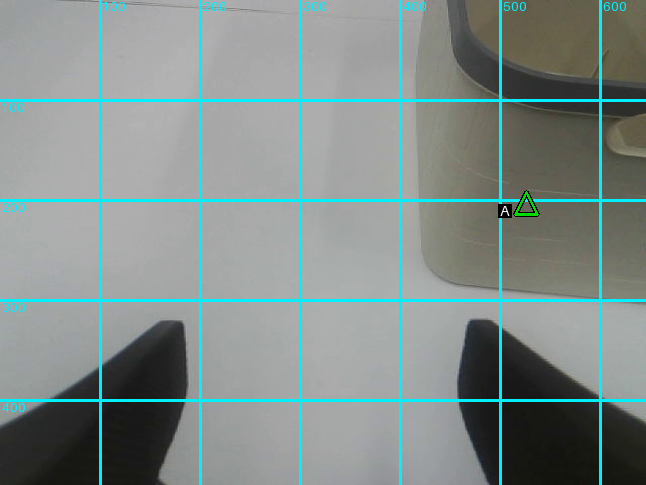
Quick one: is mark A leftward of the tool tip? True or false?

False.

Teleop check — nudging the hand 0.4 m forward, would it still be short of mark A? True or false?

False.

